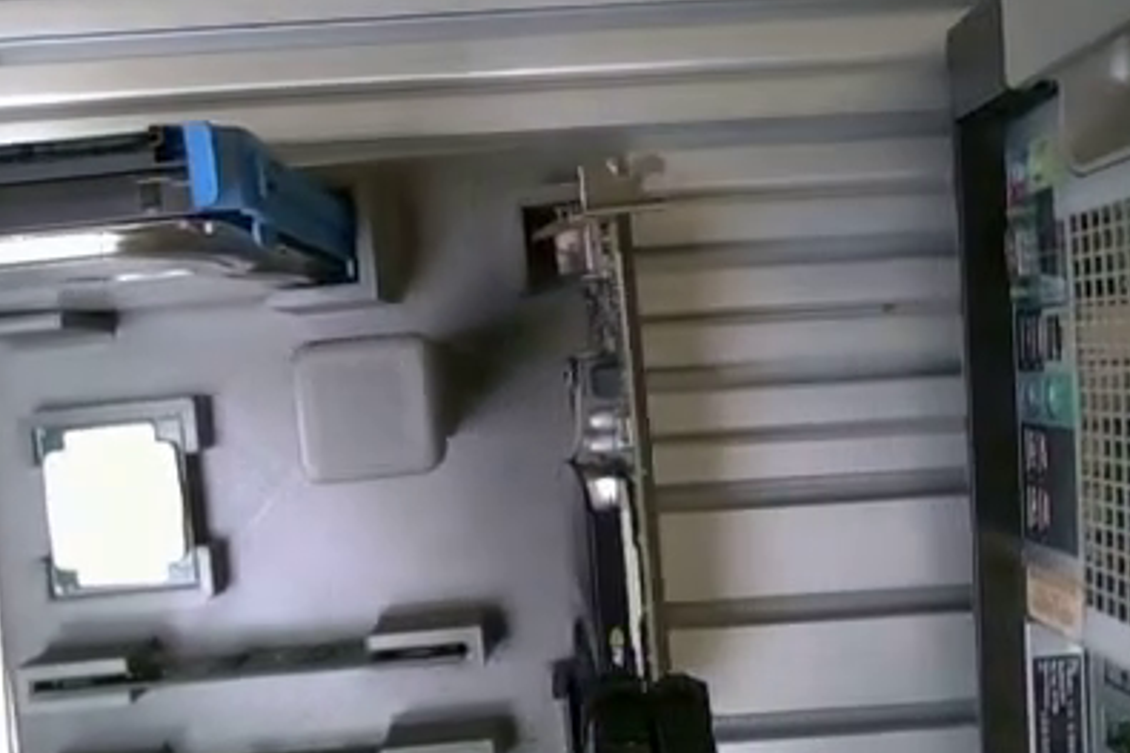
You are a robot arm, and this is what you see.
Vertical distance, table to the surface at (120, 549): 22 millimeters
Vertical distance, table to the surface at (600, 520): 80 millimeters
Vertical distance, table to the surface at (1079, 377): 54 millimeters
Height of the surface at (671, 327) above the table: 0 millimeters
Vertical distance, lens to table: 371 millimeters
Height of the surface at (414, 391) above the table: 147 millimeters
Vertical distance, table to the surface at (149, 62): 0 millimeters
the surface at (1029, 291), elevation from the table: 27 millimeters
